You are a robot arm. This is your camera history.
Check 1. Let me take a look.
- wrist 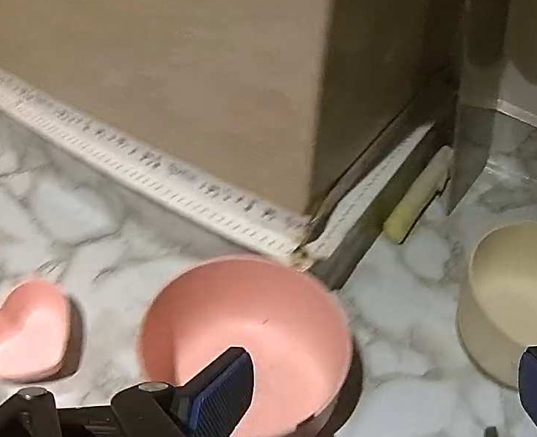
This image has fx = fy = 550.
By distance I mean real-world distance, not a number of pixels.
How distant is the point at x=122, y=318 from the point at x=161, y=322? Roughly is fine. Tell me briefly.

Somewhere around 0.06 m.

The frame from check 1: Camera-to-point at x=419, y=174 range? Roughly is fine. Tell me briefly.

Depth: 0.45 m.

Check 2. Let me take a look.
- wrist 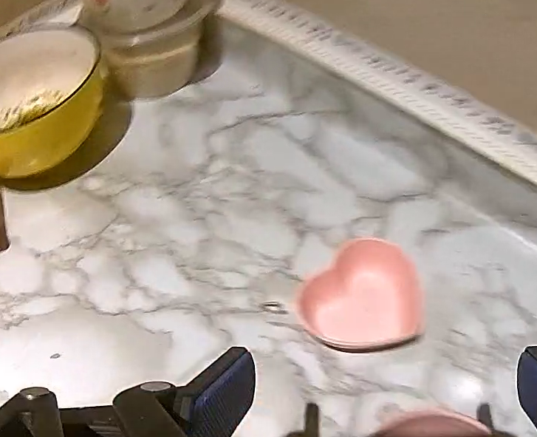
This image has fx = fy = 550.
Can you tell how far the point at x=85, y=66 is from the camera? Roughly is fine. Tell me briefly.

The camera is 0.41 m from the point at x=85, y=66.

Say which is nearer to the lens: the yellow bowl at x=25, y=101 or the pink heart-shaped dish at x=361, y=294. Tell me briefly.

The pink heart-shaped dish is closer to the camera.

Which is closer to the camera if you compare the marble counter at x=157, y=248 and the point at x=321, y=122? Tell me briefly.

The marble counter at x=157, y=248 is nearer the lens.

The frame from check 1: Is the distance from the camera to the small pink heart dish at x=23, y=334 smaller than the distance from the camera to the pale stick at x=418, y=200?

Yes

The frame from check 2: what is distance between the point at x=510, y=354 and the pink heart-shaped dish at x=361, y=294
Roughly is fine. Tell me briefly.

approx 0.10 m

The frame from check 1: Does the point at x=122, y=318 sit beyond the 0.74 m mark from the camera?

No

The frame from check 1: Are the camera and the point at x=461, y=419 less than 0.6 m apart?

Yes

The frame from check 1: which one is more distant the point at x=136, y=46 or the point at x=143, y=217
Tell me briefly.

The point at x=143, y=217 is further away.

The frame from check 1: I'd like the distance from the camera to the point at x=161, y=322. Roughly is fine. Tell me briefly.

About 0.31 m.

